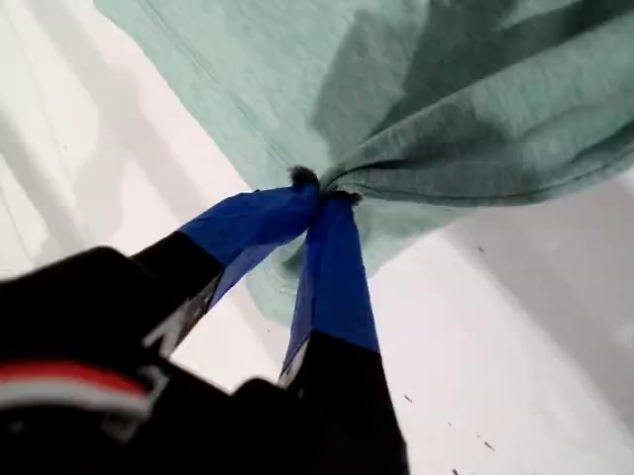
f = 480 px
Say the depth of the point at 444,445. -> ~9.7 in.
Where along the depth axis is the point at 582,319, counting from the camera? -> ~7.2 in.
Would you say the point at 531,429 or the point at 38,240 is farther from the camera? -> The point at 38,240.
How much more depth does the point at 33,184 have than the point at 458,291? -> ~7.8 in.
